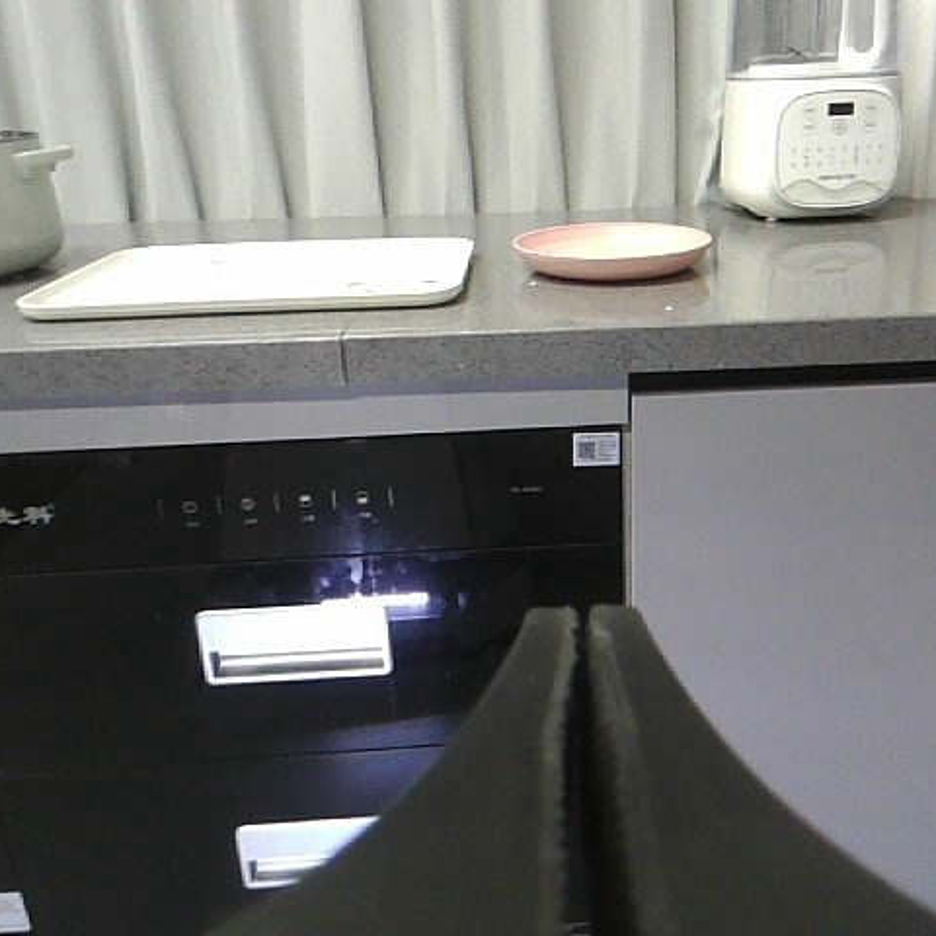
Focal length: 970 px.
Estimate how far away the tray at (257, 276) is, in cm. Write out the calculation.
True size ≈ 38.2 cm
Edge pixels: (45, 285), (467, 268)
Size in pixels = √((467 − 45)² + (285 − 268)²) = 422 px
Depth = focal length × true size / size in pixels = 970 × 38.2 / 422 = 87.8 cm
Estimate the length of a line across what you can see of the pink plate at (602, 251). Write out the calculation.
True size ≈ 17.7 cm
Edge pixels: (517, 251), (704, 251)
Size in pixels = 704 − 517 = 187 px
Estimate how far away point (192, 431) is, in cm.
78.4
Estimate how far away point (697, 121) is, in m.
1.328
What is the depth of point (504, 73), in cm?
130.0
